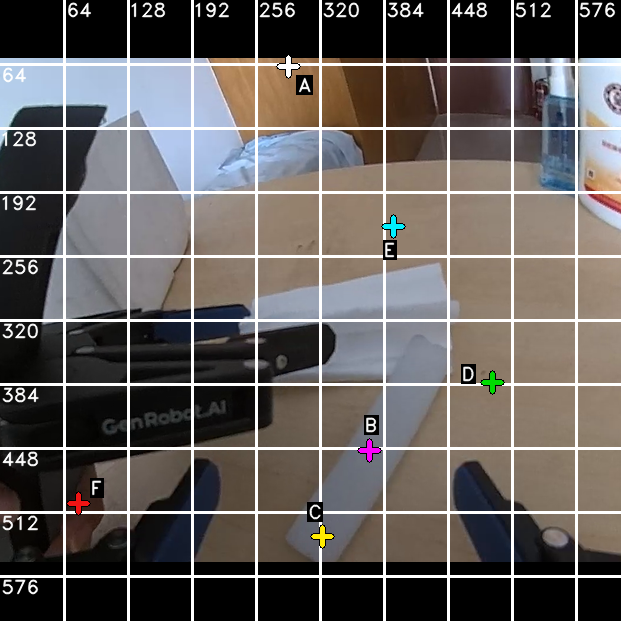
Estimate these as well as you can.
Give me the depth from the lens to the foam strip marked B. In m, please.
0.134 m
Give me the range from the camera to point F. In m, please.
0.105 m
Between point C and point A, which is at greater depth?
point A
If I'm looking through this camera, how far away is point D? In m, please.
0.145 m
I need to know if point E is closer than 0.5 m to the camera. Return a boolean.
true
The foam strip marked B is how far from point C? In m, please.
0.039 m
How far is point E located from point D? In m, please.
0.159 m
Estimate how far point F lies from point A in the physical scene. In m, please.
1.626 m
